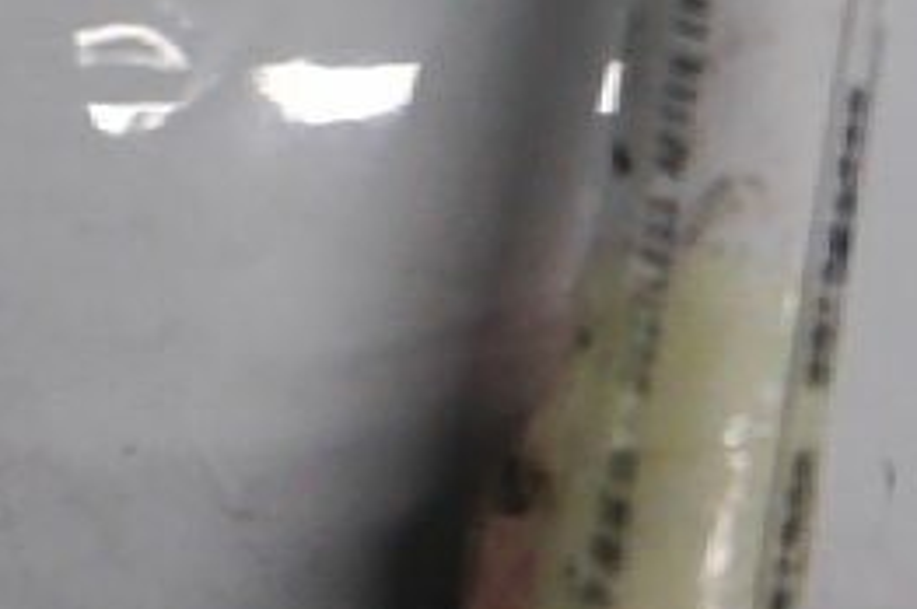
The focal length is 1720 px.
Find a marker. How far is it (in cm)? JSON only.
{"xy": [638, 572], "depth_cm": 8.9}
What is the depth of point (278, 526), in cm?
11.0
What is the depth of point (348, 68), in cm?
10.6
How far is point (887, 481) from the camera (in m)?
0.12
